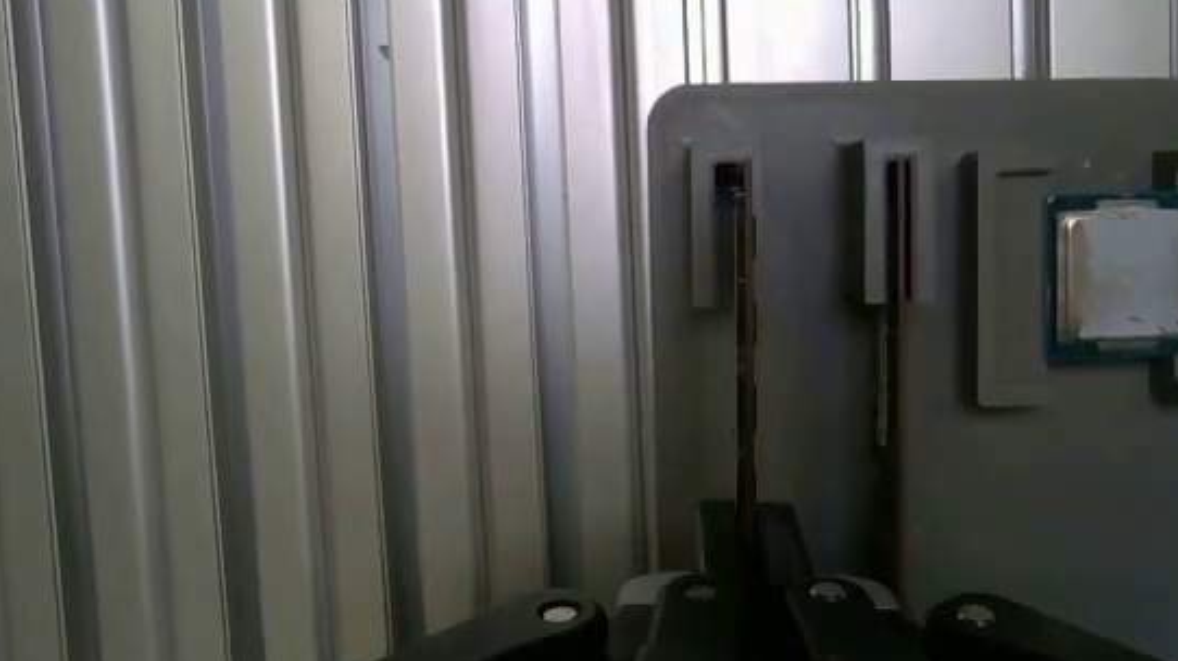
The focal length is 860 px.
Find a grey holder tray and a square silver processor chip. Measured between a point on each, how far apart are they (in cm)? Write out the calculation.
Grey holder tray: pixel (1133, 499), depth ~ 20.8 cm
Square silver processor chip: pixel (1129, 253), depth ~ 19.3 cm
Difference across the image ~ 6.0 cm
Depth difference = 20.8 - 19.3 = 1.5 cm
Straight-line distance = sqrt(difference across the image**2 + depth difference**2) = sqrt(6.0**2 + 1.5**2) = 6.2 cm
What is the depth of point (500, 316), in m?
0.210
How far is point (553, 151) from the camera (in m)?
0.207
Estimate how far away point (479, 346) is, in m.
0.210
